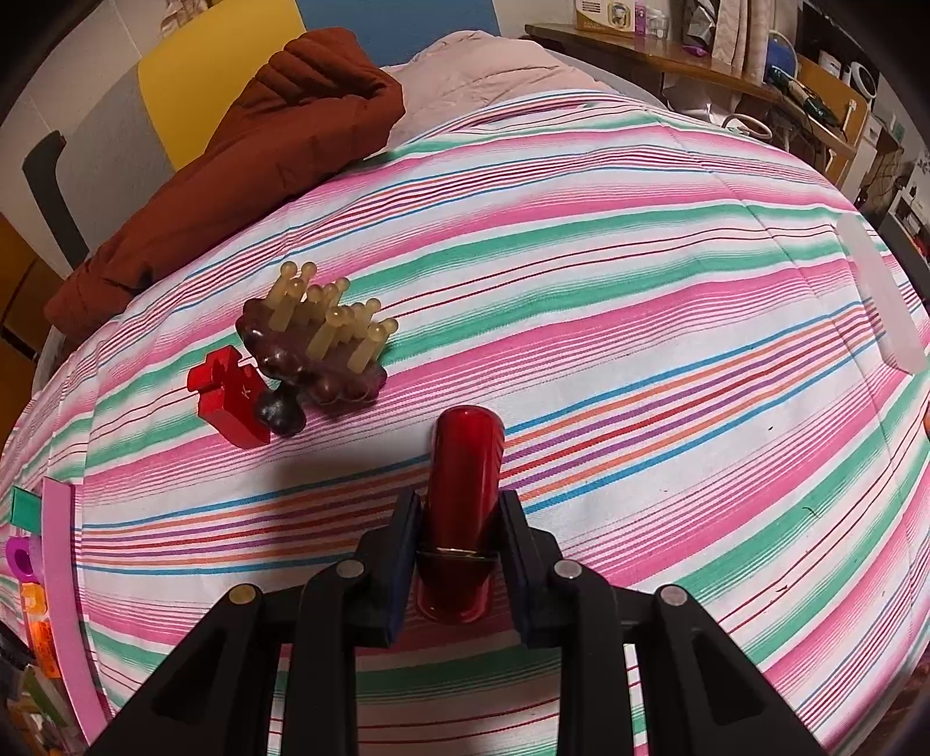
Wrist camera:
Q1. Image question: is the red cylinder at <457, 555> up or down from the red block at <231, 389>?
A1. down

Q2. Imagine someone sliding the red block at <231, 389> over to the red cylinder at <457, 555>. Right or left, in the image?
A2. right

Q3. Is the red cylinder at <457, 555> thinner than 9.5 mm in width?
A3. no

